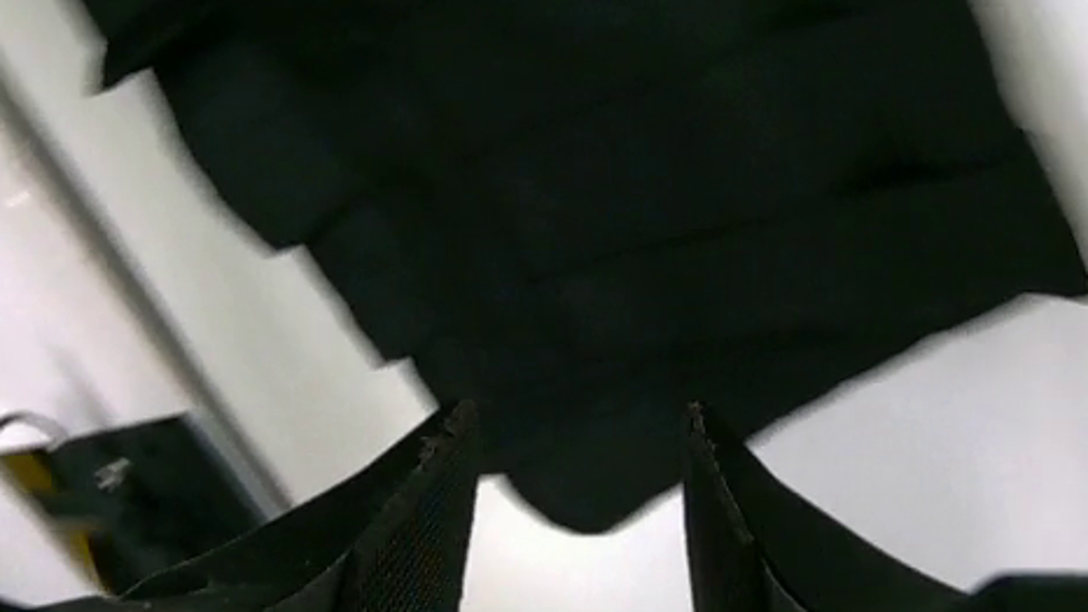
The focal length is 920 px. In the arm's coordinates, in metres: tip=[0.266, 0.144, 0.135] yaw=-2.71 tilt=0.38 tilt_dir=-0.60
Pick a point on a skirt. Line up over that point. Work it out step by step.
Skirt: pixel (617, 96)
Spot straight below the gripper: (685, 149)
Offset right in the picture: about -0.018 m
Offset up in the picture: about 0.014 m
Picture right, in the arm's axes = (cos(yaw), sin(yaw)) = (cos(-2.71), sin(-2.71)) = (-0.908, -0.418)
Picture up, in the arm's axes = (-sin(yaw), cos(yaw)) = (0.418, -0.908)
Move = offset right * picture right + offset up * picture up = -0.018 * (-0.908, -0.418) + 0.014 * (0.418, -0.908) = (0.022, -0.005) m
New position = tip + move = (0.266, 0.144) + (0.022, -0.005) = (0.288, 0.139) m
Distance to move = sqrt(0.022^2 + (-0.005)^2) = 0.023 m
Lined up before moving (within 0.02 m)? 0.023 >= 0.02, so no
